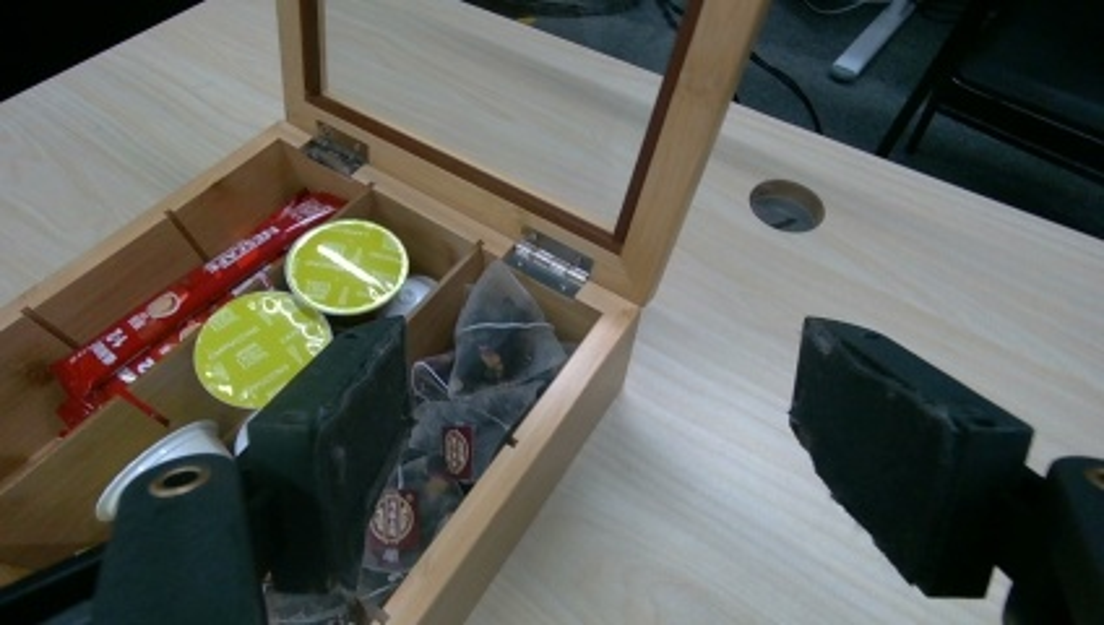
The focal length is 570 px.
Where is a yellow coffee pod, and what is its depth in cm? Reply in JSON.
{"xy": [347, 264], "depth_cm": 25.7}
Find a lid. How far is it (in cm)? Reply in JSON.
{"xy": [574, 134], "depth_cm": 23.6}
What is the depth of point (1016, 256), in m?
0.358
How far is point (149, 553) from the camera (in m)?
0.051
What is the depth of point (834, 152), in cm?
41.3
